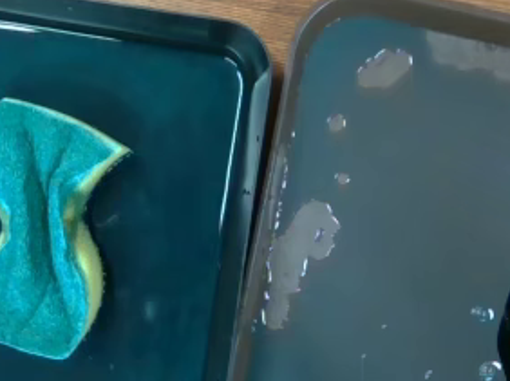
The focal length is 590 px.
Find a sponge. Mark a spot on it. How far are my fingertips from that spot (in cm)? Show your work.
Where the fingertips would meet: pixel (203, 315), depth ≈ 9.5 cm
Sponge: pixel (29, 298), depth ≈ 27.6 cm
Ahead = object depth - fingertip depth = 27.6 - 9.5 = 18.1 cm
Right of the fingertips ≈ -8.3 cm
Down from the fingertips ≈ 5.6 cm
Total distance = √(ahead² + right² + down²) = √(18.1² + (-8.3)² + 5.6²) = 20.7 cm
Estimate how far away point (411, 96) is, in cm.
33.0
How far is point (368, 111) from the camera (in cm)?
32.8
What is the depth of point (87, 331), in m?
0.279
